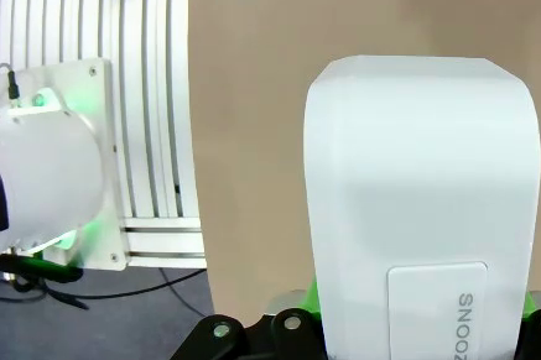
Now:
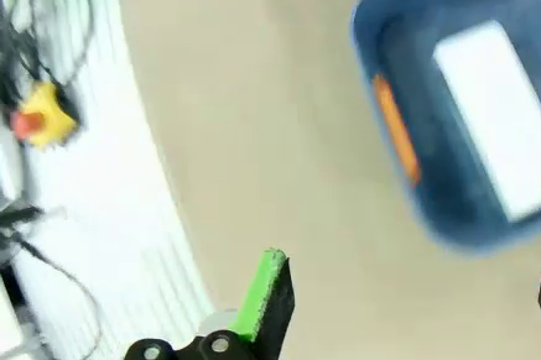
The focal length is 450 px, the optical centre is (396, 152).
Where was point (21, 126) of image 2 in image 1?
out of view
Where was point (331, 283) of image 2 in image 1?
out of view
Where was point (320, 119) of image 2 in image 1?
out of view
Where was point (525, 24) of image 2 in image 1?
out of view
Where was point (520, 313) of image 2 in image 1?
out of view
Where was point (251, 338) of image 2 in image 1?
on the gripper
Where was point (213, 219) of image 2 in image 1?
out of view
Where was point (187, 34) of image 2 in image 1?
out of view
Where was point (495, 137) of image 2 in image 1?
out of view
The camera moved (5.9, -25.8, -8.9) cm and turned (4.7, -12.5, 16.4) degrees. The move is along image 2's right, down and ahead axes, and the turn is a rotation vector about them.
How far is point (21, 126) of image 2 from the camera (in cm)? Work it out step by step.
Match in image 1: out of view, so can't triangulate
Depth by eye ≈ 47.7 cm
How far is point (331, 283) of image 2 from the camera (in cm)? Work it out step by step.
Match in image 1: out of view, so can't triangulate
Depth by eye ≈ 39.7 cm
